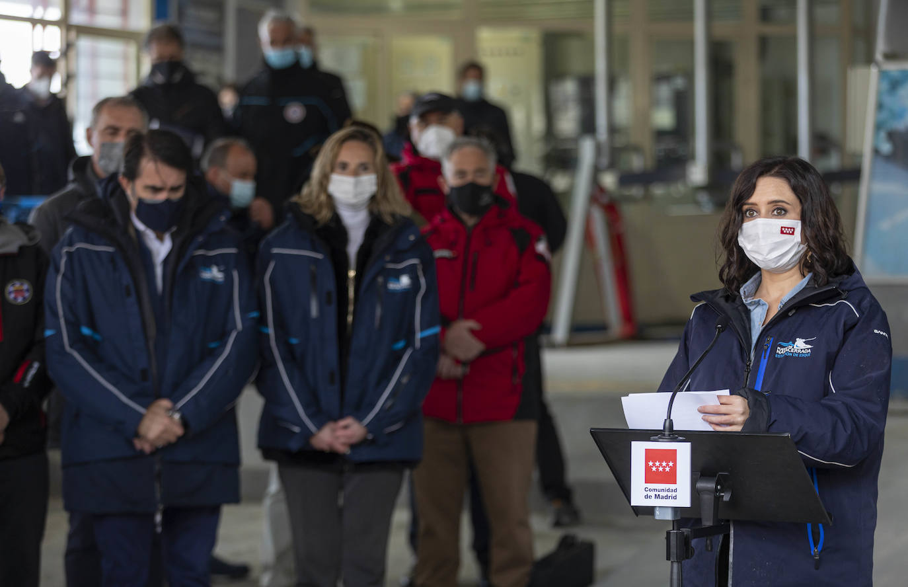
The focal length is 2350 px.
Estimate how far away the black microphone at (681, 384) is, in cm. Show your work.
Edge pixels: (720, 317), (665, 440)
Physical size across the view ≈ 24.3 cm
Size in the image = sqrt((720 - 665)^2 + (440 - 317)^2) = 135 px
Distance = focal length * physical size / size in the image = 2350 * 24.3 / 135 = 423.0 cm
